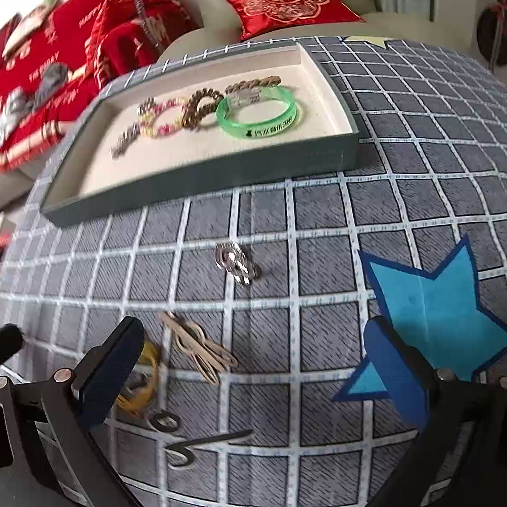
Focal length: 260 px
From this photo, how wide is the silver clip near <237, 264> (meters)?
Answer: Something like 0.021m.
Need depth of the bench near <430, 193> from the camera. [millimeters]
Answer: About 159mm.
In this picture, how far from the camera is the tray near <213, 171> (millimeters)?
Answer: The camera is 177mm from the tray near <213, 171>.
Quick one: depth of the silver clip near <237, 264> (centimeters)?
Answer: Its depth is about 16.1cm.
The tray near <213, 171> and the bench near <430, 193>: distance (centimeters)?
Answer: It comes to 16.1cm.
